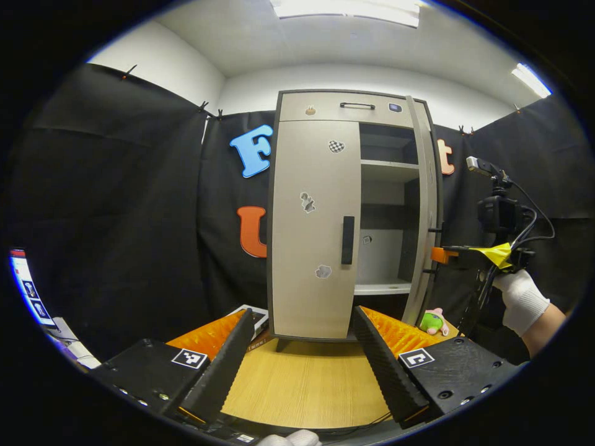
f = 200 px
depth reading for pixel 346,231	53.5cm
which nearer pixel 212,175 or pixel 315,357	pixel 315,357
pixel 264,366 camera distance	56.2cm
depth at pixel 284,140	56.3cm
